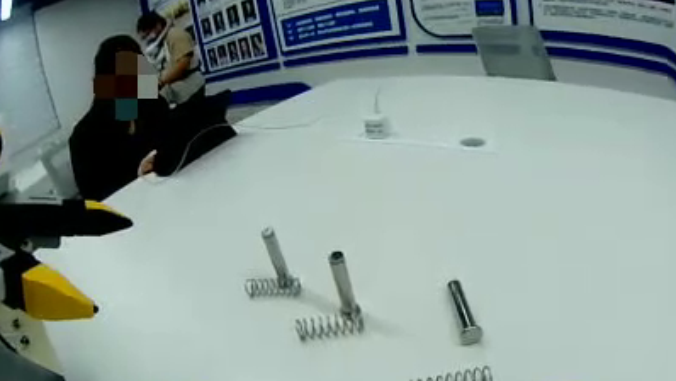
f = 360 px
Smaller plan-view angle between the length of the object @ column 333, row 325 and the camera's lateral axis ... 1°
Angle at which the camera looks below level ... 26°
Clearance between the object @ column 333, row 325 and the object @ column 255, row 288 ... 0.040 m
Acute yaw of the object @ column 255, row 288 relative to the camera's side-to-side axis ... 8°
